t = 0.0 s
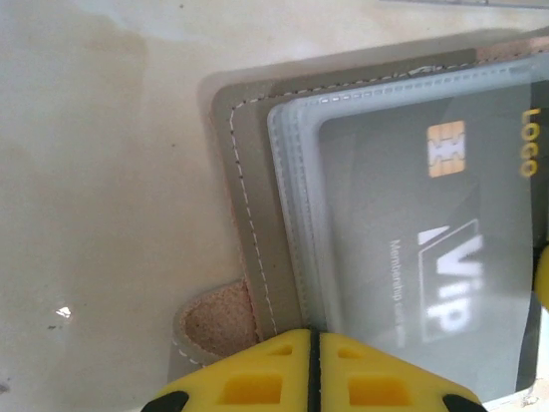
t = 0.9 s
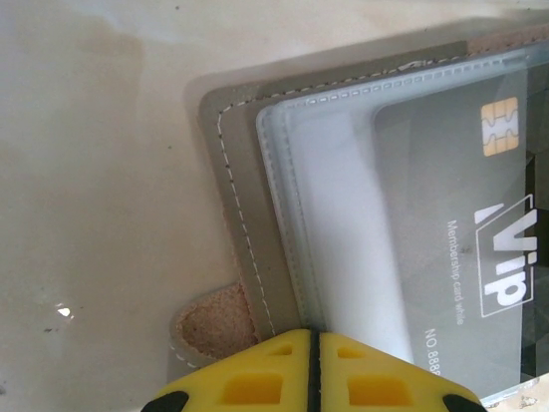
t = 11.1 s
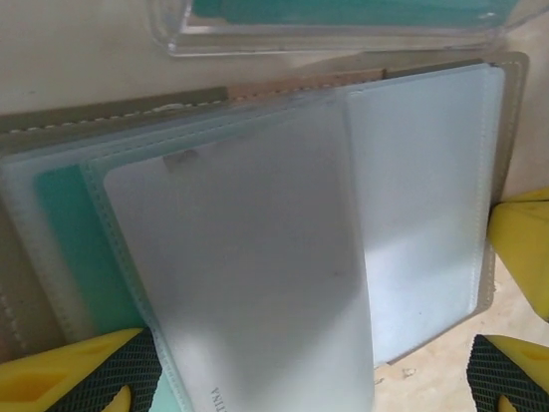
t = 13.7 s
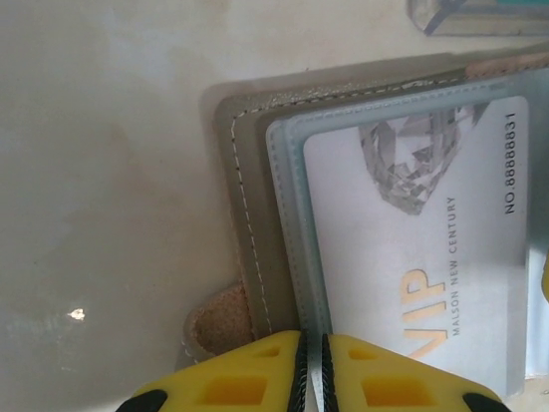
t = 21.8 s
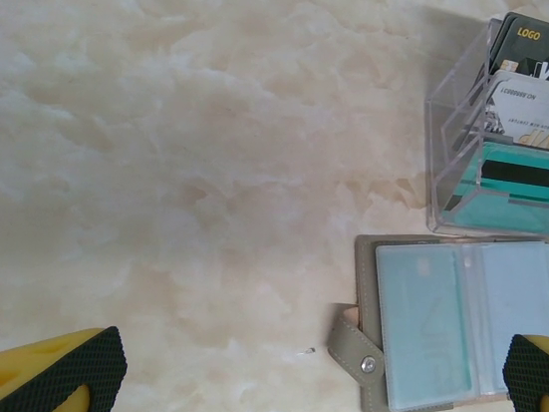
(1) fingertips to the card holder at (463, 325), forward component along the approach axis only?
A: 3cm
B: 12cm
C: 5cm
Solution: B
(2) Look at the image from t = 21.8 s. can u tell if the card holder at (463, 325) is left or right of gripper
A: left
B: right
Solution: B
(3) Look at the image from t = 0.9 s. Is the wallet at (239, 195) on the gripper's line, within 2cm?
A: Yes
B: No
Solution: B
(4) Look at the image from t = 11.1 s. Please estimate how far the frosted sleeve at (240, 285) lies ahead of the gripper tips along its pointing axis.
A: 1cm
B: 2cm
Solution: A
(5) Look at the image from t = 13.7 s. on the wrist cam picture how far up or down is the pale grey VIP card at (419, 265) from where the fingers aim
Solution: 2cm up
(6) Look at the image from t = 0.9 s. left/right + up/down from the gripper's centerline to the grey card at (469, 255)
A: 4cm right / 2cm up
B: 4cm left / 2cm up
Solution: A
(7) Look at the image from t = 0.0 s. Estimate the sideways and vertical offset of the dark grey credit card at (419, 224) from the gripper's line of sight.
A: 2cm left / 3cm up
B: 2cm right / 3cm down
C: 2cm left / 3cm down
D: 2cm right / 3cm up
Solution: D
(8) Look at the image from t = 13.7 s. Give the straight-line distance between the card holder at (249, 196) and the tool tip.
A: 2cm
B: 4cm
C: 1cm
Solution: B
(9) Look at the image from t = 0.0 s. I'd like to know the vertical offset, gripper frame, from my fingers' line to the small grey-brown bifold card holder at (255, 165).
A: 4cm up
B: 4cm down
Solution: A
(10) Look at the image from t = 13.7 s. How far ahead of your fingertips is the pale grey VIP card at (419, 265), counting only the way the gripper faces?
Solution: 1cm
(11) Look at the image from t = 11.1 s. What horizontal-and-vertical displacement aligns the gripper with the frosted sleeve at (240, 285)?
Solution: 2cm left / 1cm up
